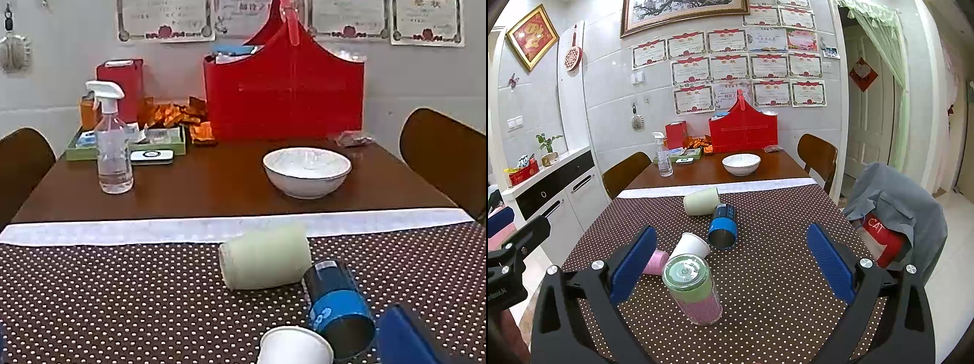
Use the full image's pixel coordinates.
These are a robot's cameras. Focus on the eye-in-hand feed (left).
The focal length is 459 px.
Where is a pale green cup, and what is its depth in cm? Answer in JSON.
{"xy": [264, 257], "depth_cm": 55.5}
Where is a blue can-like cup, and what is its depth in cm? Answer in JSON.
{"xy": [337, 309], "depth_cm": 44.1}
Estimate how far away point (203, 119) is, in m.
1.248
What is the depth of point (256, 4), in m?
1.240
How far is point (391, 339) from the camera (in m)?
0.103
